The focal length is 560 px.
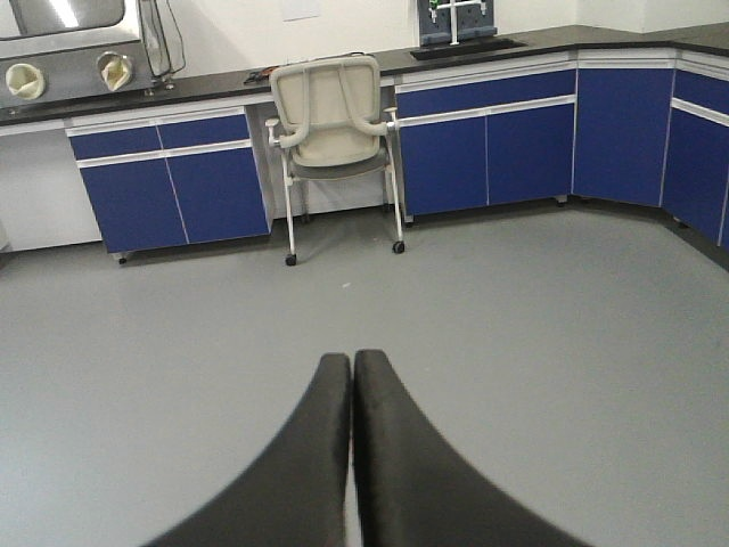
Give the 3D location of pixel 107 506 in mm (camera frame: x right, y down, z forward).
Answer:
(-601, 634, 1401)

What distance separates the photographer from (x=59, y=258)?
9.612 feet

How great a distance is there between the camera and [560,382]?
1.599 meters

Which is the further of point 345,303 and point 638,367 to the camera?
point 345,303

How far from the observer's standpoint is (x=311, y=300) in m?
2.186

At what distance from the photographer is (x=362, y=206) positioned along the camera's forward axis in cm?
296.9

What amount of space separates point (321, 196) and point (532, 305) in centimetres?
132.9

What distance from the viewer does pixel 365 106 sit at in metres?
2.242

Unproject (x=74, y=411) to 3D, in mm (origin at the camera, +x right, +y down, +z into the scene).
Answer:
(-854, 503, 1754)

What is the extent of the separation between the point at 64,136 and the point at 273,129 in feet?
3.638

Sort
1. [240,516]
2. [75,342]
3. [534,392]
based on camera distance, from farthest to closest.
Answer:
[75,342], [534,392], [240,516]

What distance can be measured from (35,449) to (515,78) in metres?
2.197

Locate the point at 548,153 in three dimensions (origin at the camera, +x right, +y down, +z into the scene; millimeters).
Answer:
(885, -431, 2549)

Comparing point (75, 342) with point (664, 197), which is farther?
point (664, 197)

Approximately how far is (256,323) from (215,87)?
1106mm

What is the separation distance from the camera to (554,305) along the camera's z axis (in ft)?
6.378

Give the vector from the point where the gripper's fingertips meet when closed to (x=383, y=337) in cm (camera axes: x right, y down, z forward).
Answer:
(10.6, 27.0, 177.7)

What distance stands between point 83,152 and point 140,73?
1.376ft

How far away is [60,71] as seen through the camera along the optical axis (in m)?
2.434

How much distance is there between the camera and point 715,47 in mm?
1857

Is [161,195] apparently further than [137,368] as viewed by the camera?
Yes

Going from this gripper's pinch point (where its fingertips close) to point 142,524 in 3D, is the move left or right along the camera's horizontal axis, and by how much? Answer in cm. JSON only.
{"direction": "left", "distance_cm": 49.0}

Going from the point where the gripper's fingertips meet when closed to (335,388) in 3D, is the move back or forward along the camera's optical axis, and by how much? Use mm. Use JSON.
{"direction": "back", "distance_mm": 22}

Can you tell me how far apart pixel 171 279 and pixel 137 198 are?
0.394m

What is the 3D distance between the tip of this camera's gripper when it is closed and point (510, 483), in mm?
1348

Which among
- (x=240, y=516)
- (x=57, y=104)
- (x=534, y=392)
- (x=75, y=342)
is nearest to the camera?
(x=240, y=516)

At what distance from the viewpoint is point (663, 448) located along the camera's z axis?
1.348 metres
